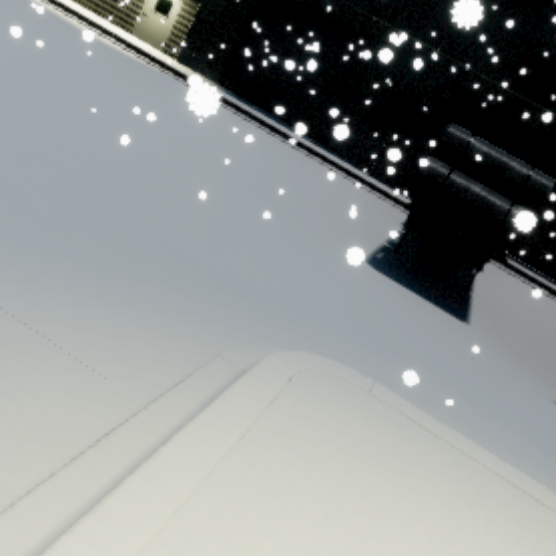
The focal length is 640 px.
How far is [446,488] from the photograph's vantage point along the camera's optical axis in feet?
18.6

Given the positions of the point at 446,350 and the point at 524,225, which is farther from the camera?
the point at 446,350

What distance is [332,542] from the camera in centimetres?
430

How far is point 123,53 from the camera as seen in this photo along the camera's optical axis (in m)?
22.4

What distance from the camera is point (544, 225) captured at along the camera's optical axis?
2263cm

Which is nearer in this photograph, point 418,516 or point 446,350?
point 418,516

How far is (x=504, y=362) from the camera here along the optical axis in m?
11.2

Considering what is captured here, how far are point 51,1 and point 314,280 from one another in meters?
19.8

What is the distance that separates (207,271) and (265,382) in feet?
9.36

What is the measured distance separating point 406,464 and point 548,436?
4.21 m

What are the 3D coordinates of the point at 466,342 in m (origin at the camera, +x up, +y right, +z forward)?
(-1.13, 3.35, 11.14)

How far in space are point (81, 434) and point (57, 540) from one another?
125 cm

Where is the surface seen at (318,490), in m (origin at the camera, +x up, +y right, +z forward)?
(-1.57, 0.31, 4.74)

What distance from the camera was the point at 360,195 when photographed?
20.0 m

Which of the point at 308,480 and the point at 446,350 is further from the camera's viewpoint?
the point at 446,350

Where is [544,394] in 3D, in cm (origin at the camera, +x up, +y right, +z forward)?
(-197, 454, 1063)

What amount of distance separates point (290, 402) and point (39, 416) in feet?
7.01

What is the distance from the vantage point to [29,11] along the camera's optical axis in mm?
20518

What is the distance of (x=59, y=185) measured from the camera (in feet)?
27.9

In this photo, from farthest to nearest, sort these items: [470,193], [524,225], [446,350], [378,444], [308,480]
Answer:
[470,193], [446,350], [378,444], [524,225], [308,480]

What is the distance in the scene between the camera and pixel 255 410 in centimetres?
527

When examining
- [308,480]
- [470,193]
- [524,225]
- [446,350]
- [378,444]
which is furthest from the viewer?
[470,193]

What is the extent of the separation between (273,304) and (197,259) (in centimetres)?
116
